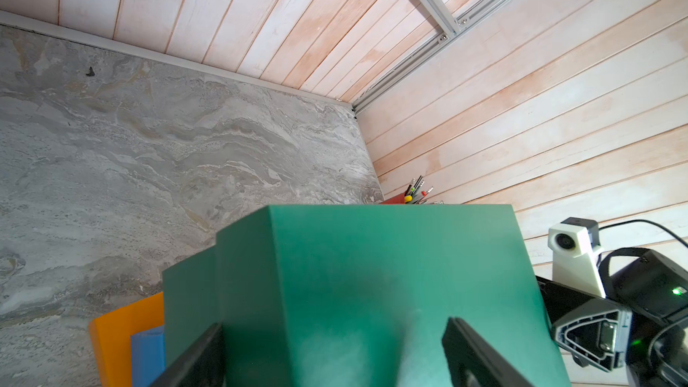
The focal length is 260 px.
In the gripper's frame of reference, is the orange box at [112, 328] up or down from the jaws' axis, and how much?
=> Down 115 mm
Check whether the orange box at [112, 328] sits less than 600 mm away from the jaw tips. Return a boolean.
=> True
